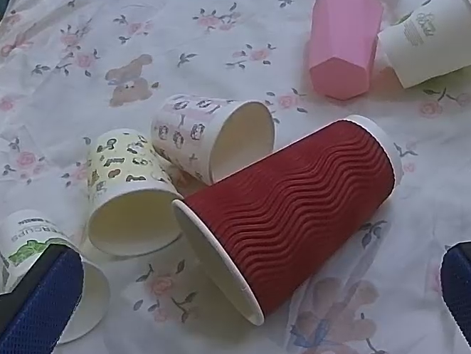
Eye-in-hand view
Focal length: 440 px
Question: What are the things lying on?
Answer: White floral cloth with bears

Question: Which sits in front relative to the camera, the pink-print cup located at <208, 134> or the pink faceted cup located at <344, 48>? Reply in plain English.
Answer: That's the pink-print cup.

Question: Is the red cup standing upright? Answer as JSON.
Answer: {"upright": false, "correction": "the red cup is lying on its side"}

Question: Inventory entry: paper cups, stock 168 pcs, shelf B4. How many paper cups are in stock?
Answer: 168 pcs

Question: Sanity check: how long is the yellow cartoon cup located at <126, 194> really in centimeters? Reply in plain English.
Answer: around 9 centimetres

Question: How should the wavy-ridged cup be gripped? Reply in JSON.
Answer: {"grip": "around the middle of the sleeve", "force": "gentle, to avoid crushing it"}

